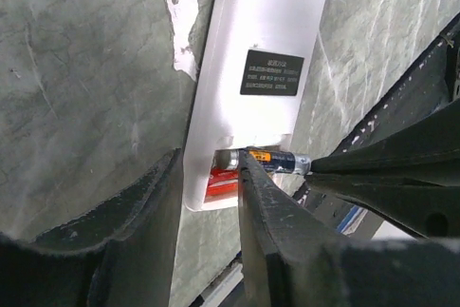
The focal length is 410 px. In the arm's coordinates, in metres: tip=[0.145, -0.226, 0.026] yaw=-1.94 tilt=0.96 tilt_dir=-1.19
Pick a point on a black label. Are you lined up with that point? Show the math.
Black label: pixel (273, 69)
Where the gripper would land if lowered straight down: (196, 153)
Offset right in the image ≈ 0.034 m
Offset up in the image ≈ 0.028 m
Image right, in the arm's axes = (cos(yaw), sin(yaw)) = (cos(-1.94), sin(-1.94)) = (-0.361, -0.933)
Image up, in the arm's axes = (-sin(yaw), cos(yaw)) = (0.933, -0.361)
Move = offset right × image right + offset up × image up = 0.034 × (-0.361, -0.933) + 0.028 × (0.933, -0.361) = (0.014, -0.042) m
New position = tip + move = (0.145, -0.226) + (0.014, -0.042) = (0.159, -0.268) m
Length of the move = √(0.014² + (-0.042)²) = 0.044 m
Lined up (within 0.02 m)? 0.044 ≥ 0.02, so no
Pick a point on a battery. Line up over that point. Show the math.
Battery: pixel (279, 161)
Where the gripper would land if lowered straight down: (196, 153)
Offset right in the image ≈ 0.038 m
Offset up in the image ≈ -0.012 m
Image right, in the arm's axes = (cos(yaw), sin(yaw)) = (cos(-1.94), sin(-1.94)) = (-0.361, -0.933)
Image up, in the arm's axes = (-sin(yaw), cos(yaw)) = (0.933, -0.361)
Move = offset right × image right + offset up × image up = 0.038 × (-0.361, -0.933) + (-0.012) × (0.933, -0.361) = (-0.025, -0.031) m
New position = tip + move = (0.145, -0.226) + (-0.025, -0.031) = (0.120, -0.257) m
Length of the move = √((-0.025)² + (-0.031)²) = 0.040 m
Already lined up (within 0.02 m)? 0.040 ≥ 0.02, so no
